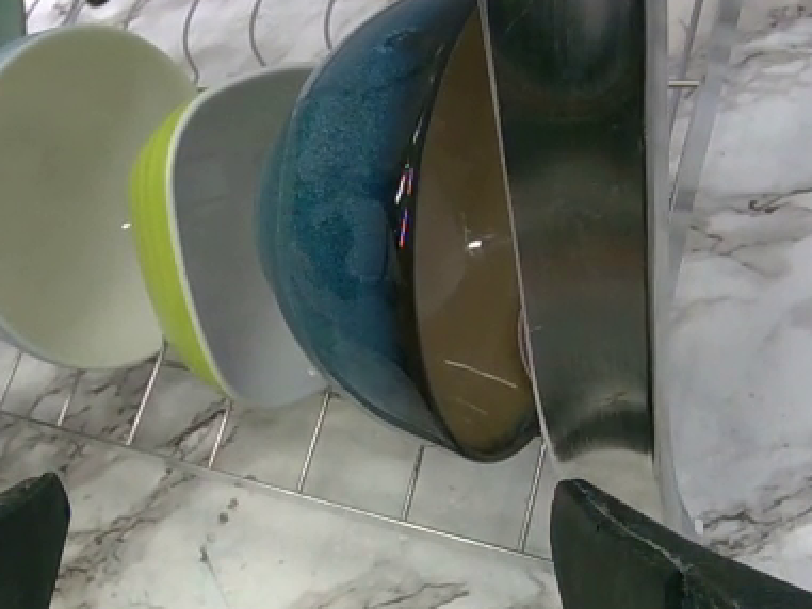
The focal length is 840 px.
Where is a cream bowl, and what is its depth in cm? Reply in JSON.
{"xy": [37, 139], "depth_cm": 27.8}
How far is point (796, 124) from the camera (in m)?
0.29
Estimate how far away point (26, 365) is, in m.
0.43
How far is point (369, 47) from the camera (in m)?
0.18
